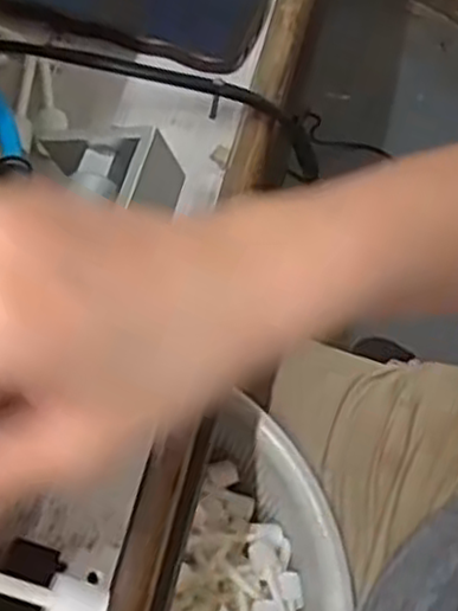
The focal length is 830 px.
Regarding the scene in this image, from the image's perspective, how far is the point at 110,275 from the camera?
20.3 cm

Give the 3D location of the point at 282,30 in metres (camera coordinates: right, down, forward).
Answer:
(0.033, -0.172, 0.513)

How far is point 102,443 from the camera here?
216 millimetres

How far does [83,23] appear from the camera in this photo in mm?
512

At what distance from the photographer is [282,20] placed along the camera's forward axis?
0.516m

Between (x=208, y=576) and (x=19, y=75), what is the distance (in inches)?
13.33

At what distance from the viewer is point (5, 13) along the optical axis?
1.682 ft

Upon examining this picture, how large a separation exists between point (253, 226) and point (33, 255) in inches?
2.69

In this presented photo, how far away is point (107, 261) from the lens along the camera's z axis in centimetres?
20.4

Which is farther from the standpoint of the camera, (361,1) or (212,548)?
(361,1)

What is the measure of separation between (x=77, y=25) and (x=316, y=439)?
1.028 feet

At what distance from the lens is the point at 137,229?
0.709 ft

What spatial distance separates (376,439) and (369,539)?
6.6 centimetres

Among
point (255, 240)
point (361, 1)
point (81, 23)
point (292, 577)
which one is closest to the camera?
point (255, 240)

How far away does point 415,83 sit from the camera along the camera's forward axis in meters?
1.509

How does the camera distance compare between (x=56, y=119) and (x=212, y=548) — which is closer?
(x=56, y=119)

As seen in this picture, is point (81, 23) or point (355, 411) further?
point (355, 411)

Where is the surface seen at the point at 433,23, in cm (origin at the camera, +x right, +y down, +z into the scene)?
(39.5, -54.5, 158.4)

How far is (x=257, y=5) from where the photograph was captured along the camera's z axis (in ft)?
1.702

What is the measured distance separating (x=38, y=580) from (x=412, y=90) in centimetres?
136.2

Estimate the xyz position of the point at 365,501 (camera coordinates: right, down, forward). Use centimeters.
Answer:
(8.7, 12.5, 53.7)

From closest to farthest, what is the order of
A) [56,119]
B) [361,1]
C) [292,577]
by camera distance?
[56,119], [292,577], [361,1]

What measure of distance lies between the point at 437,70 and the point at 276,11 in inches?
43.30
